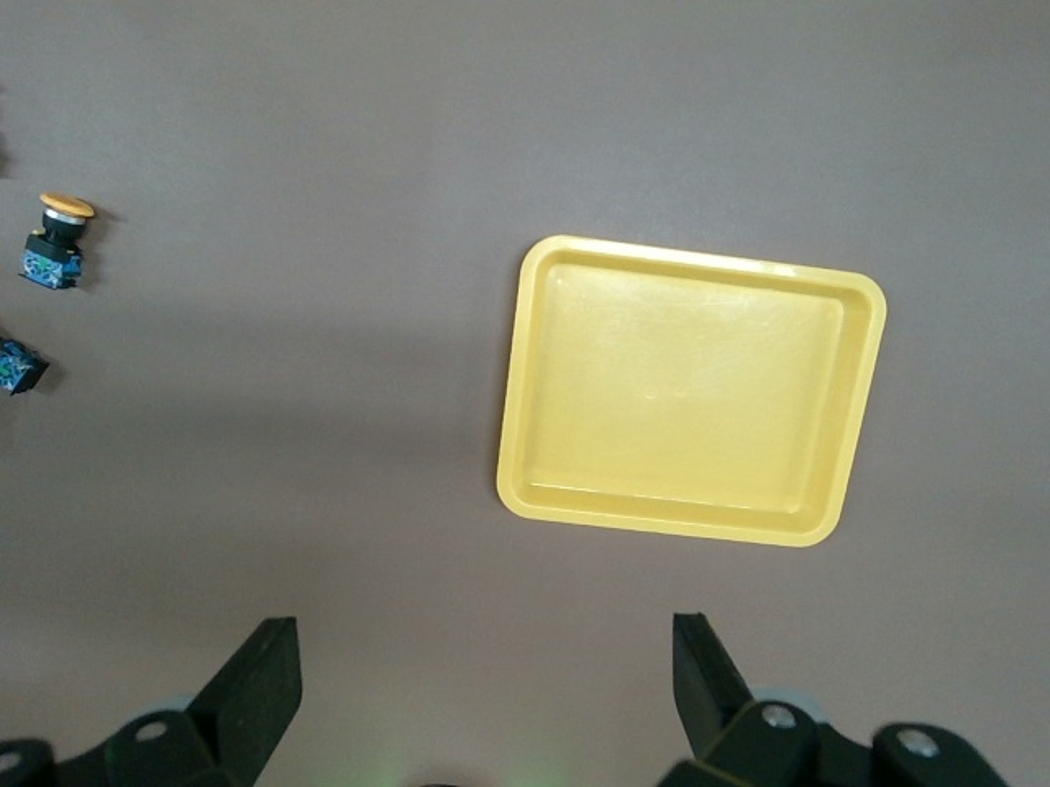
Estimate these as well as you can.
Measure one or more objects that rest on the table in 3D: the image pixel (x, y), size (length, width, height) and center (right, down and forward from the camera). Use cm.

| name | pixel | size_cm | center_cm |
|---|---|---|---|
| yellow plastic tray | [652, 389] | [33.0, 26.1, 2.5] | [15.0, 0.3, 59.5] |

